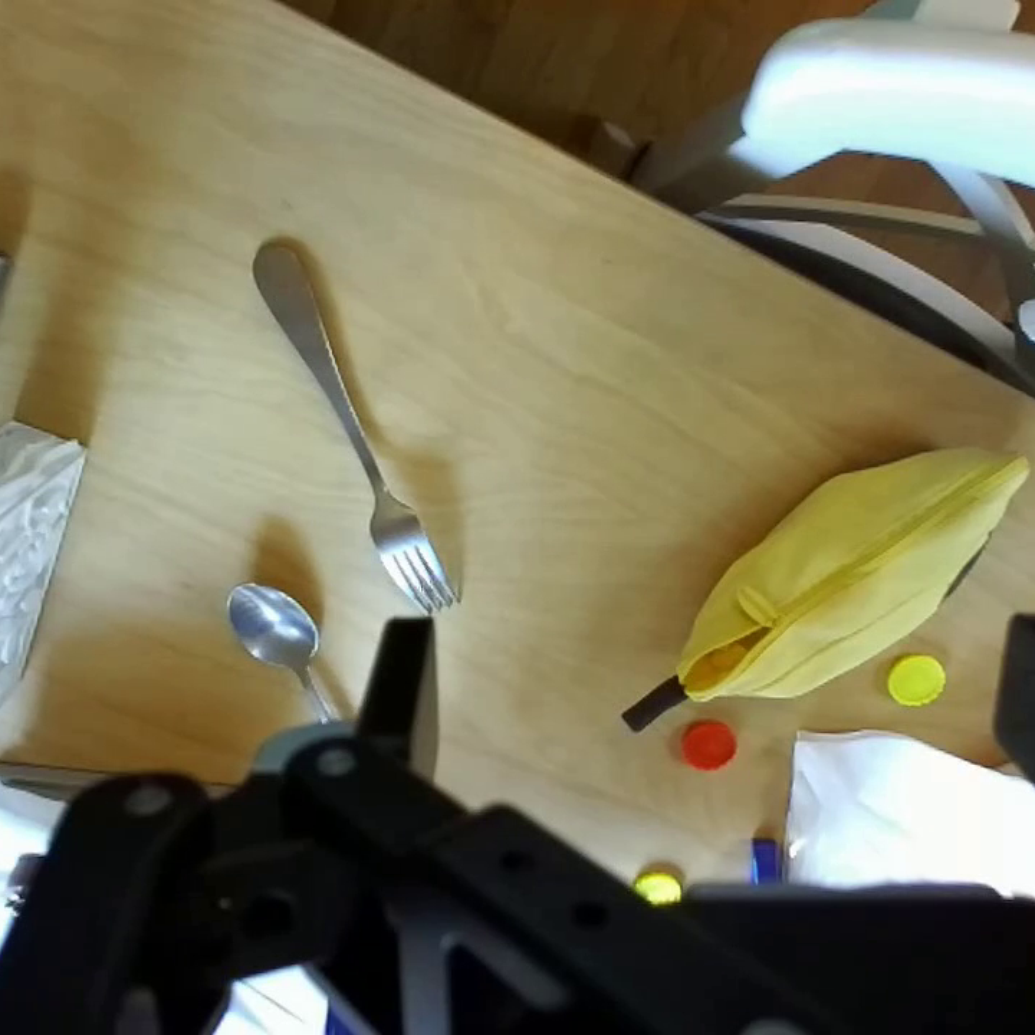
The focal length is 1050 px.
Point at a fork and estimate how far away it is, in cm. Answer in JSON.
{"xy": [341, 419], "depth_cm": 53.8}
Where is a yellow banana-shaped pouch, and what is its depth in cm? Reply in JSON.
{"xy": [853, 575], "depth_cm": 53.4}
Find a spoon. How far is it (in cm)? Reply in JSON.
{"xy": [273, 626], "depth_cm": 57.0}
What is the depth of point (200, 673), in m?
0.60
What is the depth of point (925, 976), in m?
0.09
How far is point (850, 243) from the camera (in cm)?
57.9
